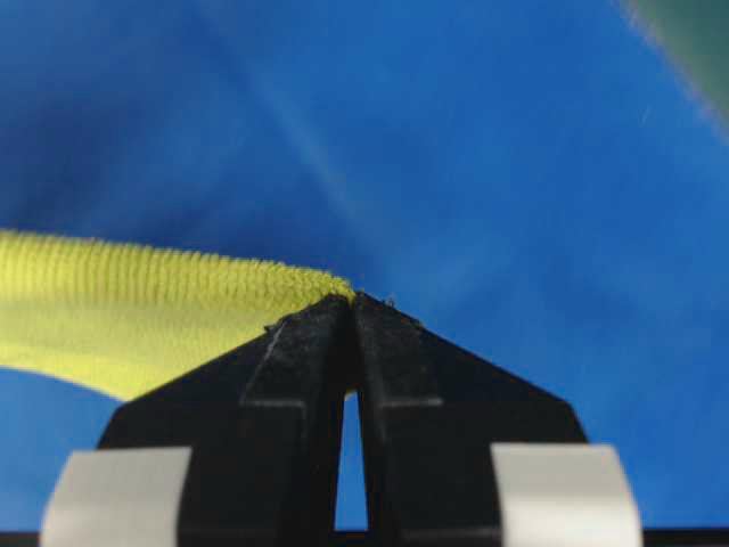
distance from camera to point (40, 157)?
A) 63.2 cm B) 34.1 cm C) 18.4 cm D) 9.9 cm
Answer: B
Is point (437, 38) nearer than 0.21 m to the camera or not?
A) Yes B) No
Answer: B
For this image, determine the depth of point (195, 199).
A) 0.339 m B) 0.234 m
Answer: A
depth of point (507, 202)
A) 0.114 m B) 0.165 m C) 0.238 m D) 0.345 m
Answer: D
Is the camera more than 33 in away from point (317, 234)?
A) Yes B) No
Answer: B
